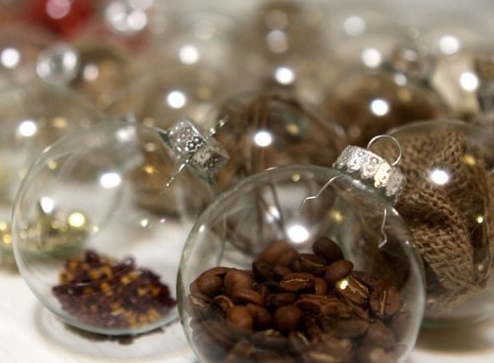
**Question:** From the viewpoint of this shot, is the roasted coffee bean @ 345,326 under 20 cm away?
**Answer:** No

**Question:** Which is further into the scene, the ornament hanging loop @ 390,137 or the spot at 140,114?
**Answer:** spot at 140,114

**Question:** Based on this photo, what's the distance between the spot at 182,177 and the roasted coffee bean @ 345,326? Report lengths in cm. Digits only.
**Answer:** 7.6

